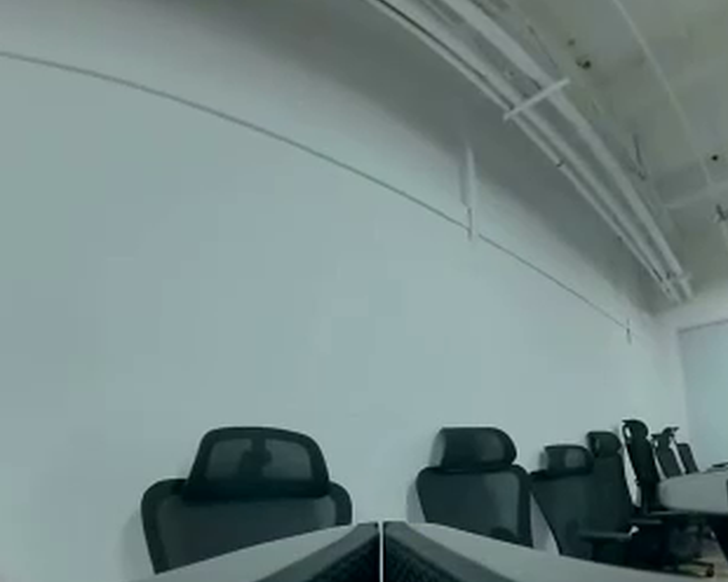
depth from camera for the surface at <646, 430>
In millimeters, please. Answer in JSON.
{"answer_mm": 1972}
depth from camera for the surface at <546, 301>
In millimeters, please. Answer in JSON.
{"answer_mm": 2044}
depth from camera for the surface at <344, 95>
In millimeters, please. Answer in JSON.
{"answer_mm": 1596}
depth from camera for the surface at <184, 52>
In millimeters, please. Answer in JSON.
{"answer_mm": 1183}
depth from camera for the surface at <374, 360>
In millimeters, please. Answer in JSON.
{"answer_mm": 1192}
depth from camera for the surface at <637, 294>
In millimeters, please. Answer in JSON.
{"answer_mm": 3486}
